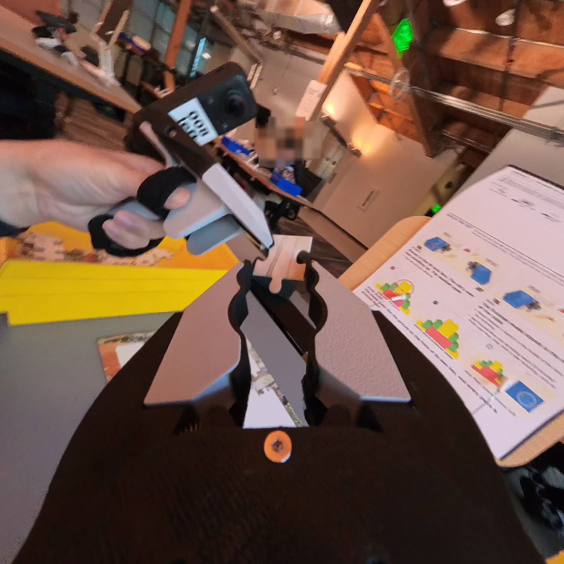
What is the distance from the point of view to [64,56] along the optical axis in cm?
122.0

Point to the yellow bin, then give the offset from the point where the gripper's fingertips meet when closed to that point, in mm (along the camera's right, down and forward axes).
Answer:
(107, 287), offset (-212, 19, 136)

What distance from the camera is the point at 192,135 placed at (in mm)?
231

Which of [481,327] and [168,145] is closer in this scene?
[168,145]

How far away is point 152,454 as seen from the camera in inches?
1.93

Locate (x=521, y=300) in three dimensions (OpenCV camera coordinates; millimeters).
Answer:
(337, 26, 334)

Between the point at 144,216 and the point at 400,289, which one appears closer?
the point at 144,216

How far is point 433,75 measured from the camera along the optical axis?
13.631ft

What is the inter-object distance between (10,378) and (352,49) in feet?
13.820

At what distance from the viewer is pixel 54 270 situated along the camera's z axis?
240mm

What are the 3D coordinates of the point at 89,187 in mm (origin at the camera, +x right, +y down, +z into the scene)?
(-132, -65, 163)

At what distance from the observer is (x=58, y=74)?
3.366 ft

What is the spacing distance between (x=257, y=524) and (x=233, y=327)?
5.4 centimetres

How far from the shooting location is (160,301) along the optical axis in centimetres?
36.0

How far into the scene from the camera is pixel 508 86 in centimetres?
355.4

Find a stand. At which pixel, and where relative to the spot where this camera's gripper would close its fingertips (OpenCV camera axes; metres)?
(411,230), offset (0.237, -0.081, 0.276)

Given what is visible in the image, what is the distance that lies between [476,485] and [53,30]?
2.093 metres

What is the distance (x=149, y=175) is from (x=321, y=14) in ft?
16.180

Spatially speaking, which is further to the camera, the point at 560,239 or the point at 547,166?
the point at 547,166
